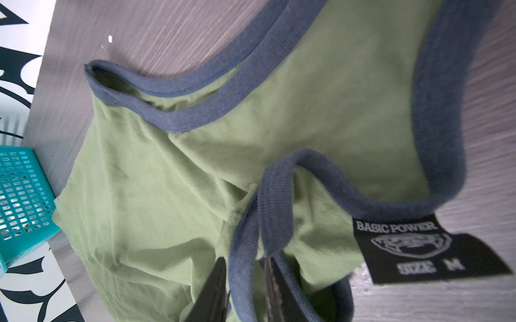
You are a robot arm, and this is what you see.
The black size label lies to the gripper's right.
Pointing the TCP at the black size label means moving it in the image up.
